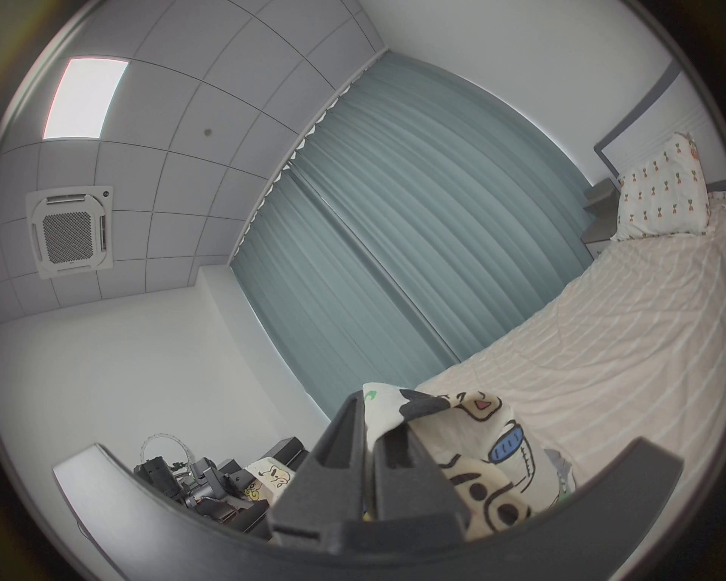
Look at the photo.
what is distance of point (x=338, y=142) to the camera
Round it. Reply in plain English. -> In this image, the depth of point (x=338, y=142) is roughly 156 centimetres.
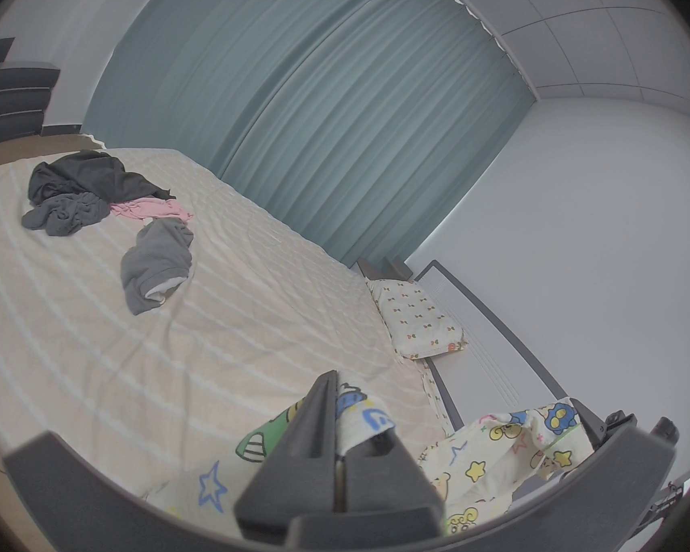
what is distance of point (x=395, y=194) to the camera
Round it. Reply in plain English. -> In this image, the depth of point (x=395, y=194) is roughly 158 centimetres.
